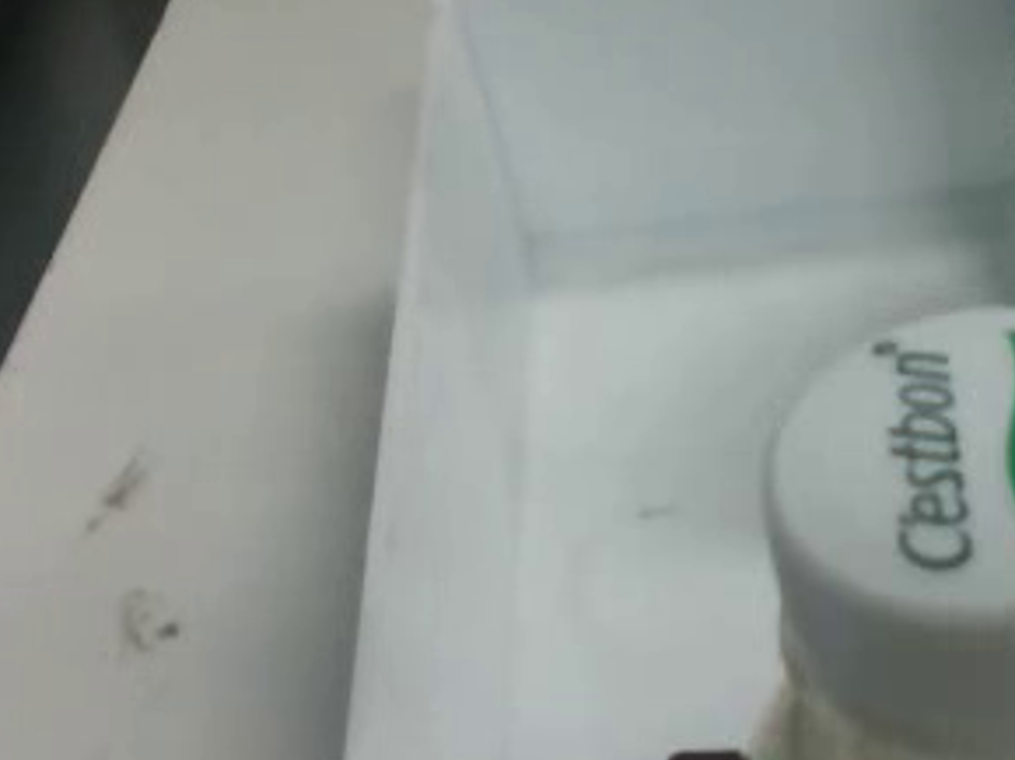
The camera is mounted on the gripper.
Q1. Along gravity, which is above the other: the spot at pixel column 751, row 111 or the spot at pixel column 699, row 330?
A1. the spot at pixel column 751, row 111

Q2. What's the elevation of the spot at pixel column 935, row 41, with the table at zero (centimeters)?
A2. 4.8 centimetres

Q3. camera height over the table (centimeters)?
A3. 33.4 centimetres

